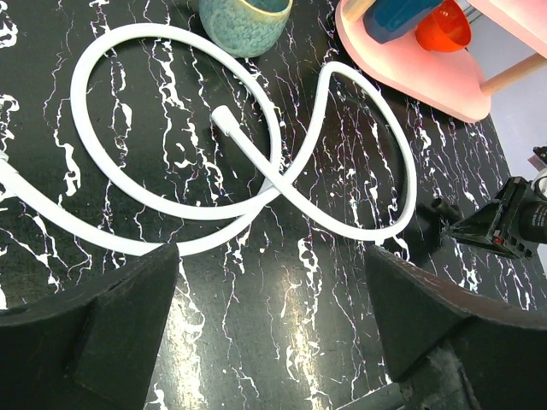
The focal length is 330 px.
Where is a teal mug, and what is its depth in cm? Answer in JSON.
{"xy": [245, 27], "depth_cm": 38.1}
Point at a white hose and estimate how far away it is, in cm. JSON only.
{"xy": [245, 209], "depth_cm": 36.7}
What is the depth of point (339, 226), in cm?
38.6
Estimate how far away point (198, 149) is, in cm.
38.3
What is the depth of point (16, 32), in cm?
32.4
